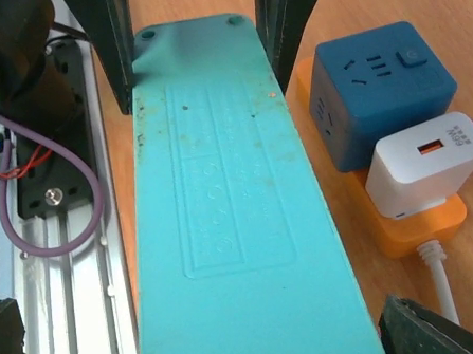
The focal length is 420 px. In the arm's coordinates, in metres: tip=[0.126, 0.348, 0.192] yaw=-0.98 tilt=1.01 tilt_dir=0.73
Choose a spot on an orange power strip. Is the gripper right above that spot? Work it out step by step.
Orange power strip: at (412, 220)
Where the gripper would land: (199, 321)
Gap right in the image ≈ 0.095 m
Gap up in the image ≈ 0.084 m
Image right, in the arm's axes = (cos(yaw), sin(yaw)) = (cos(-0.98), sin(-0.98)) = (0.557, -0.830)
Image up, in the arm's axes = (-sin(yaw), cos(yaw)) = (0.830, 0.557)
Move = gap right × image right + gap up × image up = 0.095 × (0.557, -0.830) + 0.084 × (0.830, 0.557) = (0.123, -0.032) m
New position = tip + move = (0.126, 0.348) + (0.123, -0.032) = (0.249, 0.316) m
Distance to move = √(0.123² + (-0.032)²) = 0.127 m
Lined up (within 0.02 m)? 0.127 ≥ 0.02, so no
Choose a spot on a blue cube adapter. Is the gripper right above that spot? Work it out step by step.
Blue cube adapter: at (381, 93)
Where the gripper would land: (199, 321)
Gap right in the image ≈ 0.079 m
Gap up in the image ≈ 0.131 m
Image right, in the arm's axes = (cos(yaw), sin(yaw)) = (cos(-0.98), sin(-0.98)) = (0.557, -0.830)
Image up, in the arm's axes = (-sin(yaw), cos(yaw)) = (0.830, 0.557)
Move = gap right × image right + gap up × image up = 0.079 × (0.557, -0.830) + 0.131 × (0.830, 0.557) = (0.153, 0.007) m
New position = tip + move = (0.126, 0.348) + (0.153, 0.007) = (0.279, 0.355) m
Distance to move = √(0.153² + 0.007²) = 0.153 m
Lined up (within 0.02 m)? 0.153 ≥ 0.02, so no
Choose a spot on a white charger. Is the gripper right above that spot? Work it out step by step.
White charger: at (428, 162)
Where the gripper would land: (199, 321)
Gap right in the image ≈ 0.095 m
Gap up in the image ≈ 0.094 m
Image right, in the arm's axes = (cos(yaw), sin(yaw)) = (cos(-0.98), sin(-0.98)) = (0.557, -0.830)
Image up, in the arm's axes = (-sin(yaw), cos(yaw)) = (0.830, 0.557)
Move = gap right × image right + gap up × image up = 0.095 × (0.557, -0.830) + 0.094 × (0.830, 0.557) = (0.131, -0.026) m
New position = tip + move = (0.126, 0.348) + (0.131, -0.026) = (0.257, 0.322) m
Distance to move = √(0.131² + (-0.026)²) = 0.134 m
Lined up (within 0.02 m)? 0.134 ≥ 0.02, so no
